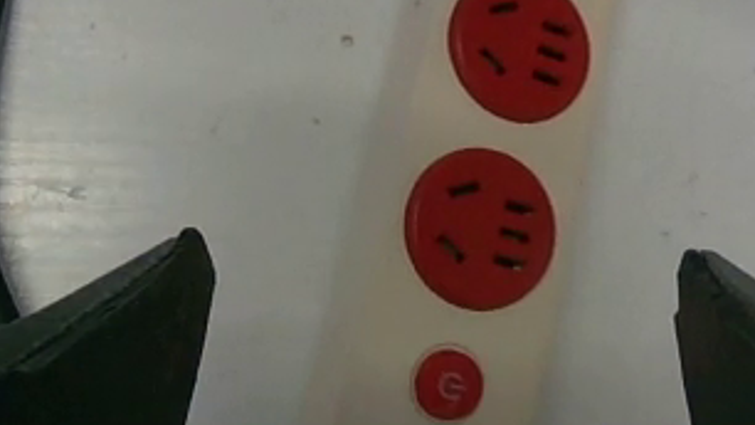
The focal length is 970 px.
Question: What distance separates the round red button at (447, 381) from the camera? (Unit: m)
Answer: 0.210 metres.

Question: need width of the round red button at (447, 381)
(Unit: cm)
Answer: 1.5 centimetres.

